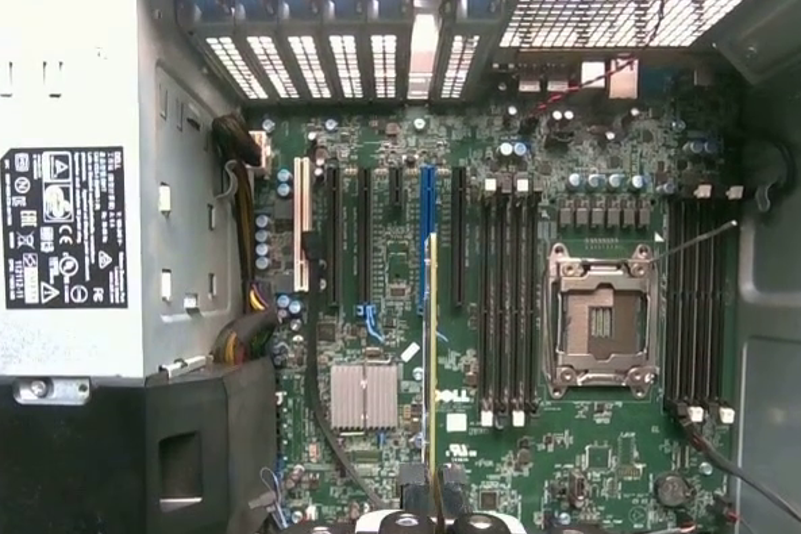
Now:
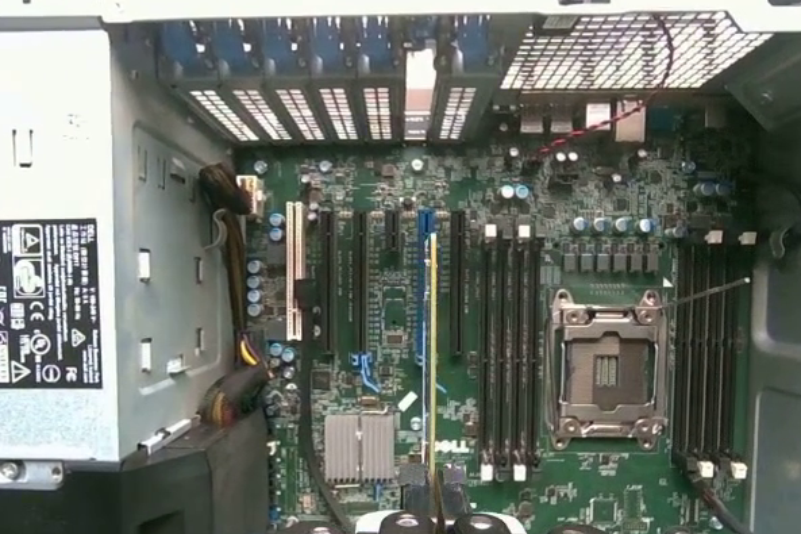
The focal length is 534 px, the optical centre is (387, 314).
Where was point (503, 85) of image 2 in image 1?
[502, 43]
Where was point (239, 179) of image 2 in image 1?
[250, 133]
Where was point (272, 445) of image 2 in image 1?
[279, 395]
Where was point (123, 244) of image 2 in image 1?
[147, 172]
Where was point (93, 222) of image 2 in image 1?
[120, 149]
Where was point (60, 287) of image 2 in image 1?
[88, 211]
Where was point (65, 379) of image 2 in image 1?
[92, 299]
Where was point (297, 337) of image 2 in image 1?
[304, 288]
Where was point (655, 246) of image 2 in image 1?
[647, 202]
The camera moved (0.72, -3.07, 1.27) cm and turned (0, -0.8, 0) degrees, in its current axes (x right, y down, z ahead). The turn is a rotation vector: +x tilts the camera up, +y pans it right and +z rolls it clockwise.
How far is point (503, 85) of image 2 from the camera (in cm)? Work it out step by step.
Same point in image 1: (502, 43)
Lens distortion: small
With the camera's turn undone = (502, 43) rotated by (0, 0.8, 0) degrees = (510, 42)
Disparity in y = 42 - 85 = -43 px
Pixels from centre = 42 - 314 = -272 px
Depth = (focal length · move down - pixels from centre · move ahead) / disparity = (534 · (-3.07) - (-272) · 1.27) / (-43) = (-1639.38 - (-345.44)) / (-43) = -1293.94 / (-43) = 30.1 cm
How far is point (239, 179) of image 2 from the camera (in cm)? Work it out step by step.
Same point in image 1: (250, 133)
Lens distortion: small
With the camera's turn undone = (250, 133) rotated by (0, 0.8, 0) degrees = (258, 134)
Disparity in y = 134 - 179 = -45 px
Pixels from centre = 134 - 314 = -180 px
Depth = (focal length · move down - pixels from centre · move ahead) / disparity = (534 · (-3.07) - (-180) · 1.27) / (-45) = (-1639.38 - (-228.6)) / (-45) = -1410.78 / (-45) = 31.4 cm
